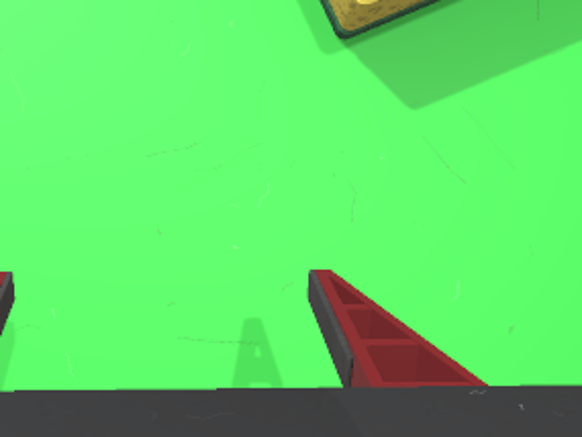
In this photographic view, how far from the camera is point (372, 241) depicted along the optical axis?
0.674 feet

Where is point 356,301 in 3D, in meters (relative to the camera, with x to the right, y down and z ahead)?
(0.011, 0.015, 0.141)

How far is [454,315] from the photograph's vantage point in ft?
0.676

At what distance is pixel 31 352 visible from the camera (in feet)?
0.624

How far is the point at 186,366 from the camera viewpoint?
0.195m

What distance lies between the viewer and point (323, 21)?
21.1cm

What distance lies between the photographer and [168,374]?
7.65 inches

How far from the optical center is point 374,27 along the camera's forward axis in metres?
0.211

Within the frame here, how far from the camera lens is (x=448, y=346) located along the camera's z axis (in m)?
0.205

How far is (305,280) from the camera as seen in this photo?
202mm

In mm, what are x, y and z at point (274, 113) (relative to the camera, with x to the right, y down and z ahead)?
(-5, -28, 206)
